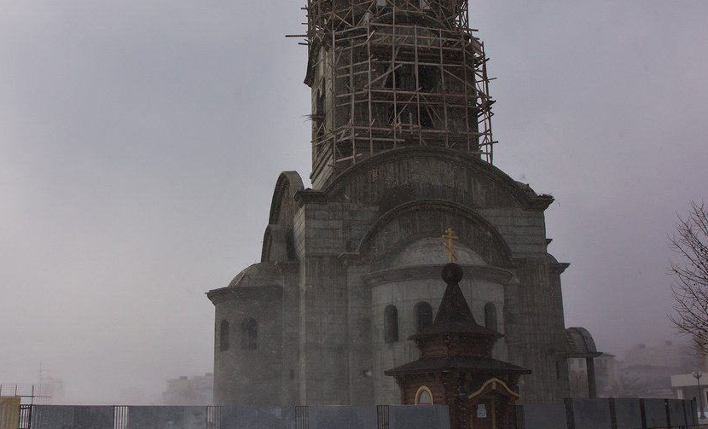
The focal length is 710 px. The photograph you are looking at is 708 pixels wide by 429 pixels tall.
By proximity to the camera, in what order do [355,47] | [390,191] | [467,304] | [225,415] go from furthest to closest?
[355,47], [390,191], [467,304], [225,415]

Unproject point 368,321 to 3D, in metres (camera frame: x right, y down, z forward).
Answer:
(0.57, 4.25, 28.20)

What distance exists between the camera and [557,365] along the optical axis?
30112 mm

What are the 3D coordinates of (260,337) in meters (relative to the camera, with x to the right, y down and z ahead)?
(-4.09, 5.37, 30.84)

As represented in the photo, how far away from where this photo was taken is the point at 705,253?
2074cm

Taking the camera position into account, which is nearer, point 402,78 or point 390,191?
point 390,191

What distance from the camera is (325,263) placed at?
1134 inches

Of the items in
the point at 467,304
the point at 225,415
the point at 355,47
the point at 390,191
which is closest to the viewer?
the point at 225,415

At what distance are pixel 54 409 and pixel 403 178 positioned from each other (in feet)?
56.0

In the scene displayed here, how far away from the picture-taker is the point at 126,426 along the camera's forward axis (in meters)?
19.9

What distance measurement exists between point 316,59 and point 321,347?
775 inches

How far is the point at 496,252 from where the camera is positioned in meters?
30.6

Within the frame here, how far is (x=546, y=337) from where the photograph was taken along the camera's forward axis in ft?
98.3

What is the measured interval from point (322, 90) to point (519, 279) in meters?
16.2

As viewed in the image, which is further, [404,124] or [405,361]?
[404,124]

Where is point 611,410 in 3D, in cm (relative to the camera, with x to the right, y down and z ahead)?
(934, 716, 2662)

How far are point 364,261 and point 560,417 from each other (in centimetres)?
936

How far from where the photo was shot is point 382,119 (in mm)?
36516

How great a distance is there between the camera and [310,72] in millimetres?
42419

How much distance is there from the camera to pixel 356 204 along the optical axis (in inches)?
1191

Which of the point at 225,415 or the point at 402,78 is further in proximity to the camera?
the point at 402,78

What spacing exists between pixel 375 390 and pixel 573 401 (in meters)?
7.16

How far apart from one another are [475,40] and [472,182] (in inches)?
428
